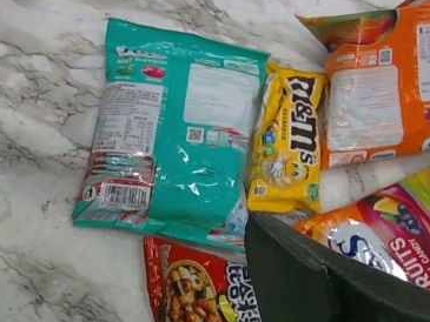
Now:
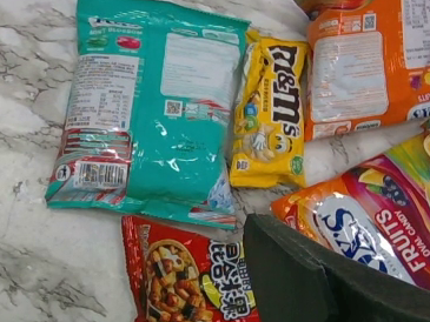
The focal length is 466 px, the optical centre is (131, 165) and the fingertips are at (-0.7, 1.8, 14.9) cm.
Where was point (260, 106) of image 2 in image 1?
[279, 134]
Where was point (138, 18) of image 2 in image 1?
[163, 48]
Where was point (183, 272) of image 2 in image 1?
[201, 291]
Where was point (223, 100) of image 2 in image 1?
[242, 128]
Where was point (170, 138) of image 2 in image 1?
[191, 163]
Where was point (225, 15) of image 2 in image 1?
[246, 47]
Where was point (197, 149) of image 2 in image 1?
[217, 175]
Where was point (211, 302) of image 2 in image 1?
[227, 321]
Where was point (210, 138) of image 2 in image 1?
[229, 164]
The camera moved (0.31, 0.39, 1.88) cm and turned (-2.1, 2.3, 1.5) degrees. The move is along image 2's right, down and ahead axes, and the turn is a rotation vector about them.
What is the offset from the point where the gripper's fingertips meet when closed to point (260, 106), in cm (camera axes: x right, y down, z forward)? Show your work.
In image 1: (279, 134)
Lens distortion: small
With the camera's turn undone = (279, 134) rotated by (2.1, -2.3, -1.5) degrees = (258, 114)
Parallax in y = 114 - 106 = 8 px, too small to triangulate
Estimated depth ≈ 34.6 cm
Right of the camera = (x - centre x) · depth / focal length = (260 - 131) · 34.6 / 466 = 9.6 cm
Down from the camera = (y - centre y) · depth / focal length = (106 - 165) · 34.6 / 466 = -4.4 cm
Offset = (right, down, depth) - fingertips = (9.6, -4.4, 34.6) - (-0.7, 1.8, 14.9) = (10.3, -6.2, 19.7) cm
If I closed now, would that point be between the fingertips? no
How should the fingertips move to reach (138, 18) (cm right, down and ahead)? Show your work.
In image 1: (163, 48)
Lens distortion: small, but the shift is too small to rely on once the turn is undone
Estimated depth ≈ 35.5 cm
Right of the camera = (x - centre x) · depth / focal length = (138 - 131) · 35.5 / 466 = 0.5 cm
Down from the camera = (y - centre y) · depth / focal length = (18 - 165) · 35.5 / 466 = -11.2 cm
Offset = (right, down, depth) - fingertips = (0.5, -11.2, 35.5) - (-0.7, 1.8, 14.9) = (1.2, -13.0, 20.6) cm
If I closed now, would that point be between the fingertips? no
